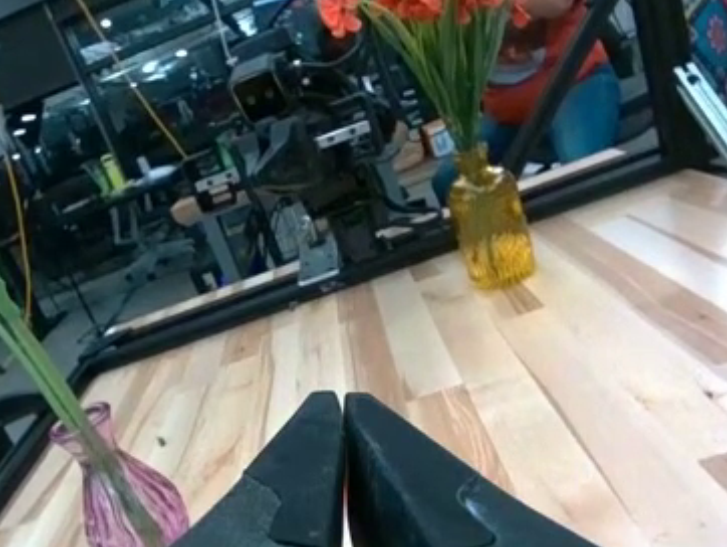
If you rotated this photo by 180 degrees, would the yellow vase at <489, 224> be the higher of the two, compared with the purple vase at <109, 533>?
no
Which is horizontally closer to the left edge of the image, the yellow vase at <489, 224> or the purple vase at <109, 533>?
the purple vase
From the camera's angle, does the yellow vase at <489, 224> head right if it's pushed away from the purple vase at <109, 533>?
yes
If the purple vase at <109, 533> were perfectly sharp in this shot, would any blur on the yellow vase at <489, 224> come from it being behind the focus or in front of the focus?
behind the focus
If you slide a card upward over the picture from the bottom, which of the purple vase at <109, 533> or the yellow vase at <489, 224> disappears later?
the yellow vase
